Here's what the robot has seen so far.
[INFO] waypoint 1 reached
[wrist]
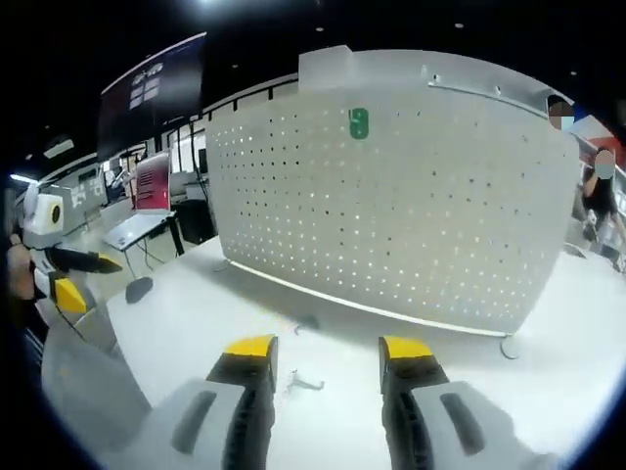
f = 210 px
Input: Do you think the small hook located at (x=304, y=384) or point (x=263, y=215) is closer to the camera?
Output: For the small hook located at (x=304, y=384) versus point (x=263, y=215), closer to the camera is the small hook located at (x=304, y=384).
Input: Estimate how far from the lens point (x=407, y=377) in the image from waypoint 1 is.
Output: The distance between the camera and point (x=407, y=377) in the image from waypoint 1 comes out to 6.2cm.
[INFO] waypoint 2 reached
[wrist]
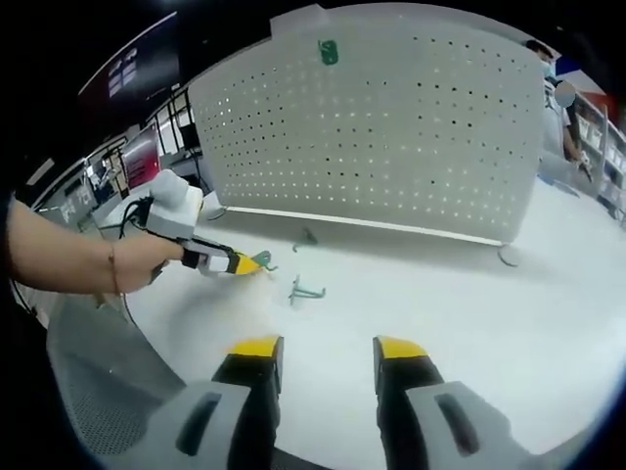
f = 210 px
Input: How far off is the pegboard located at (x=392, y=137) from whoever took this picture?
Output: From where the picture was taken, the pegboard located at (x=392, y=137) is about 27.6cm away.
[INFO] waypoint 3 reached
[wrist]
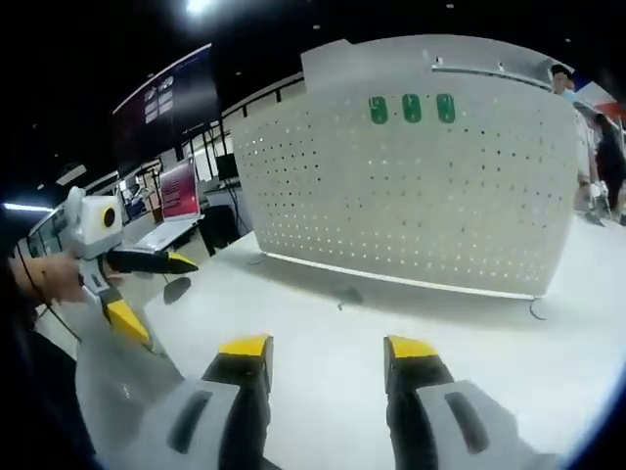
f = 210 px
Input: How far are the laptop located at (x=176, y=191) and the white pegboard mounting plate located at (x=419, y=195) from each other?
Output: Measured point to point, the laptop located at (x=176, y=191) and the white pegboard mounting plate located at (x=419, y=195) are 89.2cm apart.
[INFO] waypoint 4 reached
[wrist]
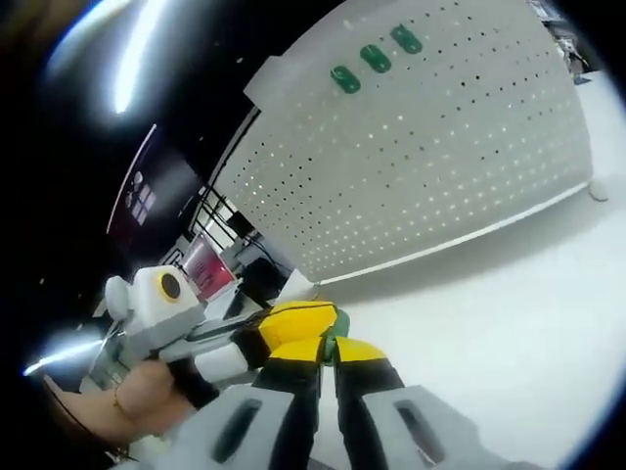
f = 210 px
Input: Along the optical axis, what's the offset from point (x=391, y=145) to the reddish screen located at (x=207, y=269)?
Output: The depth of the reddish screen located at (x=207, y=269) minus the depth of point (x=391, y=145) comes out to 49.2cm.
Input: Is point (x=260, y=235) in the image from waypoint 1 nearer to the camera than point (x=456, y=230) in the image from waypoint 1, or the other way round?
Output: Between point (x=456, y=230) in the image from waypoint 1 and point (x=260, y=235) in the image from waypoint 1, the lens is nearest to point (x=456, y=230) in the image from waypoint 1.
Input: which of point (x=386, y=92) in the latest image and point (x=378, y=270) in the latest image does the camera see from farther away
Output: Comparing point (x=386, y=92) in the latest image with point (x=378, y=270) in the latest image, the object at greater depth is point (x=378, y=270) in the latest image.
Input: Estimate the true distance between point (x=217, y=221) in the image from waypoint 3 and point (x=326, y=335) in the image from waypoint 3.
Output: Point (x=326, y=335) in the image from waypoint 3 lies at a distance from point (x=217, y=221) in the image from waypoint 3 of about 271.5cm.
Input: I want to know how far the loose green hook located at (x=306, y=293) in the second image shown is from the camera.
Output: Along the camera's viewing axis, the loose green hook located at (x=306, y=293) in the second image shown is 27.8cm out.
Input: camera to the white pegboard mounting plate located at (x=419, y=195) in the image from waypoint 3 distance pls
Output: The white pegboard mounting plate located at (x=419, y=195) in the image from waypoint 3 is at a depth of 29.4cm.
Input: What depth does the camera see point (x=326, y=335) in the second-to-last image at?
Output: The distance between the camera and point (x=326, y=335) in the second-to-last image comes out to 30.3cm.
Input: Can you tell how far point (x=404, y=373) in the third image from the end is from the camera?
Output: Looking through the camera, point (x=404, y=373) in the third image from the end is about 6.3cm away.
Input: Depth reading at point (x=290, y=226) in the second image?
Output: Point (x=290, y=226) in the second image sits 41.9cm from the camera.
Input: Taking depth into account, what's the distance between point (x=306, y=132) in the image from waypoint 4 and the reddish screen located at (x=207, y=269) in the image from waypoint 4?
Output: The straight-line distance between point (x=306, y=132) in the image from waypoint 4 and the reddish screen located at (x=207, y=269) in the image from waypoint 4 is 70.7cm.
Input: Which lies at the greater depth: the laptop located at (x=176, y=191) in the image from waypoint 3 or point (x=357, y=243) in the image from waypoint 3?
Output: Between the laptop located at (x=176, y=191) in the image from waypoint 3 and point (x=357, y=243) in the image from waypoint 3, the greater distance from the camera belongs to the laptop located at (x=176, y=191) in the image from waypoint 3.
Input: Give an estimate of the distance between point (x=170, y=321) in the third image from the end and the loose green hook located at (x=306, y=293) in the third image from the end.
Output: The distance separating point (x=170, y=321) in the third image from the end and the loose green hook located at (x=306, y=293) in the third image from the end is roughly 23.1cm.
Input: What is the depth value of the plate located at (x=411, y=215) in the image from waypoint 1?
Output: In camera coordinates, the plate located at (x=411, y=215) in the image from waypoint 1 has a depth of 26.6cm.
